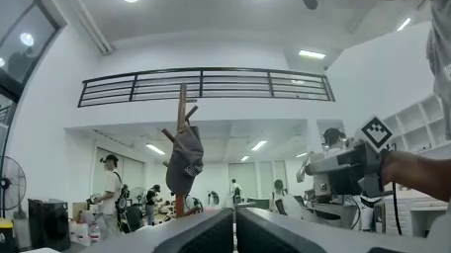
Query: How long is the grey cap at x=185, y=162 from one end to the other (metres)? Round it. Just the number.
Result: 0.26
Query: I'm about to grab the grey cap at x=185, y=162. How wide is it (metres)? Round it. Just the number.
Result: 0.11
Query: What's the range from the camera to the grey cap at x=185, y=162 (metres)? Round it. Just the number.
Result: 0.50
